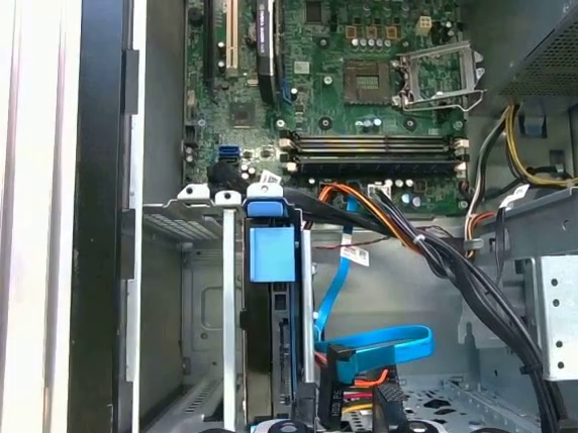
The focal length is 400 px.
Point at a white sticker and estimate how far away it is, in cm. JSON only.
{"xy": [266, 174], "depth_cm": 26.4}
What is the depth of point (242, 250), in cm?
19.8
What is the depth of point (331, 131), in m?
0.348
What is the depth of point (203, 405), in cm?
24.5
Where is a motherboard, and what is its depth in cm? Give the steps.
Position in the image: (301, 86)
Endpoints: (186, 108), (463, 108)
Size in the image = 463 - 186 = 277 px
Actual size ≈ 24.1 cm
Distance from the camera = focal length * actual size / size in the image = 400 * 24.1 / 277 = 34.8 cm
